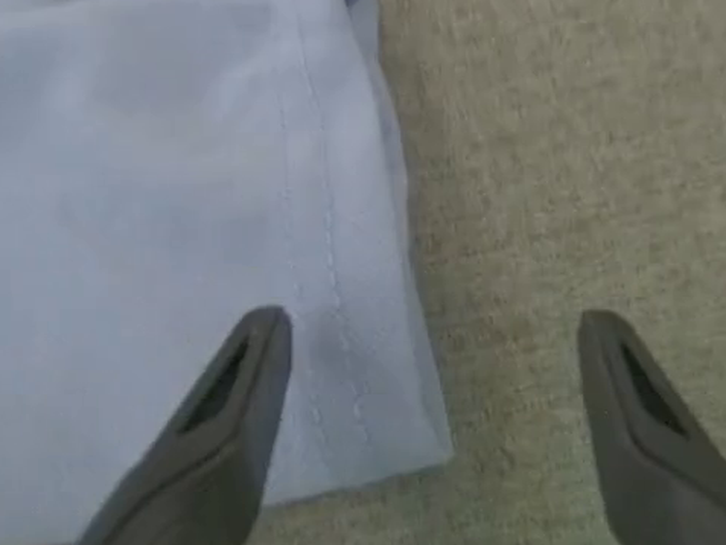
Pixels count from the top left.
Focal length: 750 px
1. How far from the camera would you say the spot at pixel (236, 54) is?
14.4 centimeters
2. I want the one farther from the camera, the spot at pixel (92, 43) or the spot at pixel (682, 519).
The spot at pixel (92, 43)
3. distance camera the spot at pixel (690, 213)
12.3 centimeters
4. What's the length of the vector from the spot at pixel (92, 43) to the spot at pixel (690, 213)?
11.4 centimeters
